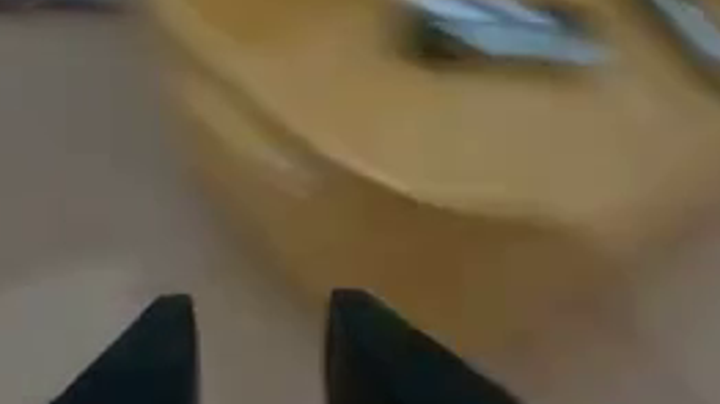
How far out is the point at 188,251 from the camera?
0.189m

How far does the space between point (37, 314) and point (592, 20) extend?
156mm

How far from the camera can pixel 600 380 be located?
0.183m

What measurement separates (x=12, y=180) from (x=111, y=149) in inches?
0.95

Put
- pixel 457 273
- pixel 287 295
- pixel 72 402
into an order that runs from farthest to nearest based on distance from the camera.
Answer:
pixel 287 295 → pixel 457 273 → pixel 72 402

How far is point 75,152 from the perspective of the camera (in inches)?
7.96

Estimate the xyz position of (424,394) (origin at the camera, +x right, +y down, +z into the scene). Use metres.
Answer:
(0.005, 0.016, 0.080)

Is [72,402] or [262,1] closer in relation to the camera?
[72,402]

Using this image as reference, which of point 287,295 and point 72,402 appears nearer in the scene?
point 72,402

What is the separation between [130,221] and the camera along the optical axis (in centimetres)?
19.2

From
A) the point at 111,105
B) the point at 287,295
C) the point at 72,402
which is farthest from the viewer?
the point at 111,105

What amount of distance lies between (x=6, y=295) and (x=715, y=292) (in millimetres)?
144

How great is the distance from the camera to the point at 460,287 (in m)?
0.159

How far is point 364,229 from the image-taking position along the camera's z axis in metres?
0.148

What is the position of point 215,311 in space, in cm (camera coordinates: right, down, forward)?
(-3.0, 2.2, 18.1)

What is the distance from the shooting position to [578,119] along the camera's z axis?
22.0cm

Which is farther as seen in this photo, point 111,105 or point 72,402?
point 111,105

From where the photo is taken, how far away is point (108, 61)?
22.2 cm

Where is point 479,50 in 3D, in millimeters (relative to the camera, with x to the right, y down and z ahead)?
(27, -37, 227)

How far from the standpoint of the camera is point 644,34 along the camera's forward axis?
24.1 cm

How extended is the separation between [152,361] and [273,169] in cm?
7.4

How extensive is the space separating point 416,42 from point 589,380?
91 millimetres

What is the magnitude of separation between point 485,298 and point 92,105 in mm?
104
